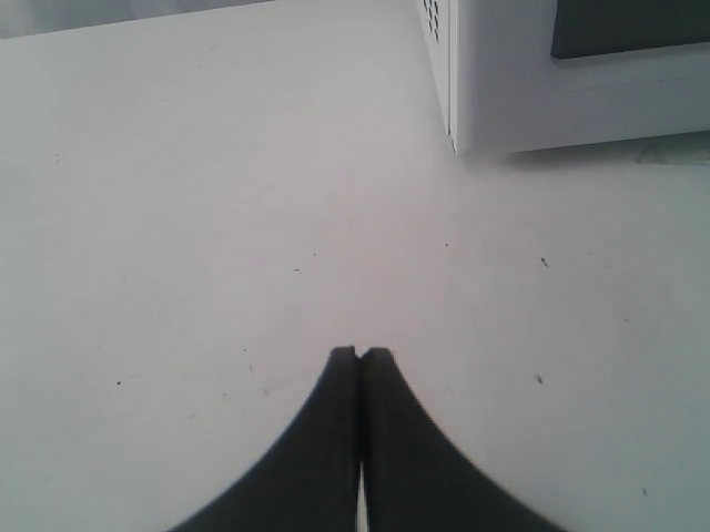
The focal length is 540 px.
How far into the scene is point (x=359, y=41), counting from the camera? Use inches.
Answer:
21.6
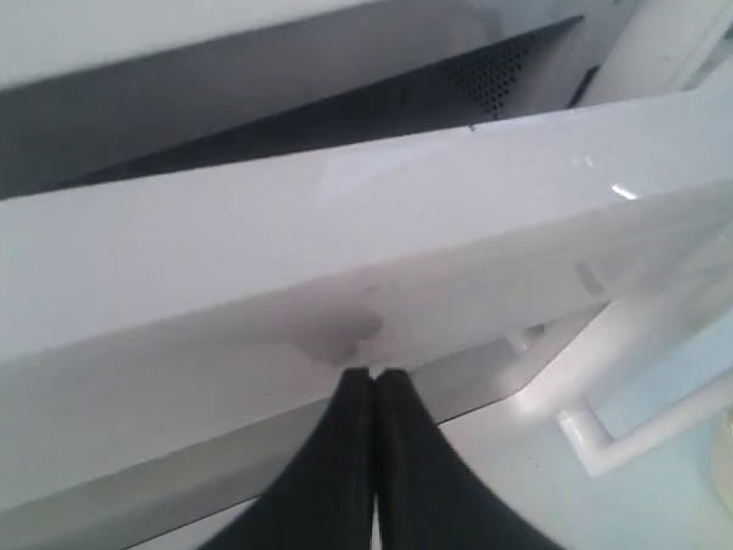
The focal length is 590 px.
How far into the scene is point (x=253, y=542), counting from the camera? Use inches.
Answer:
2.5
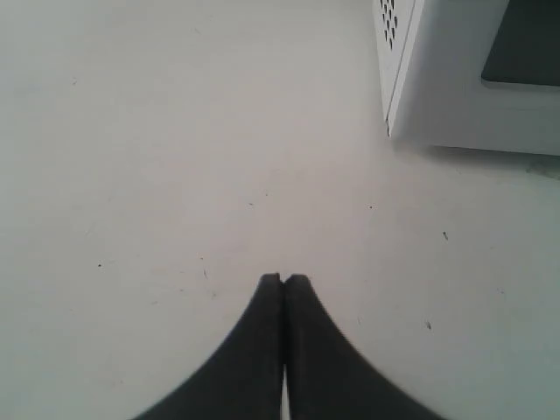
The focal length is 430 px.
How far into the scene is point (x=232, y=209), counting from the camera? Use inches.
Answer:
12.8
